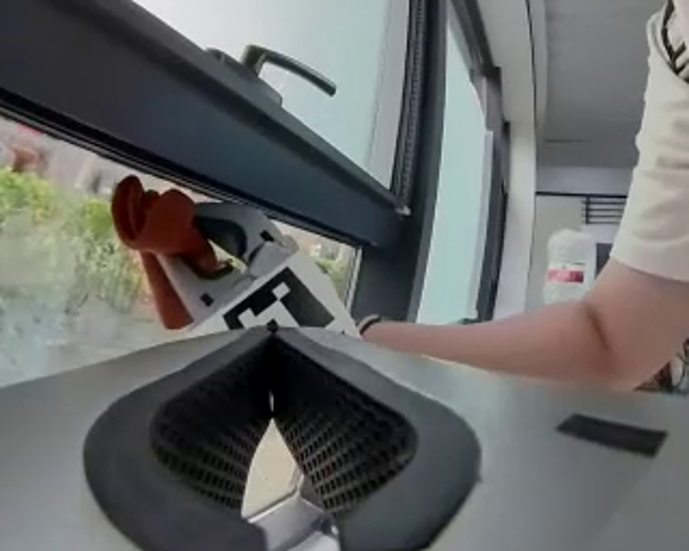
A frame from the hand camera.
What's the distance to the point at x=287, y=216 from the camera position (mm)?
433 millimeters
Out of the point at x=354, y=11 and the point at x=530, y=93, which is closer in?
the point at x=354, y=11
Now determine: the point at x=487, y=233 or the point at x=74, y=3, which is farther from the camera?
the point at x=487, y=233
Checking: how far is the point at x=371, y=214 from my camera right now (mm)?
540 millimeters
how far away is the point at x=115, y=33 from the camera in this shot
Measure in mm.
142 millimeters
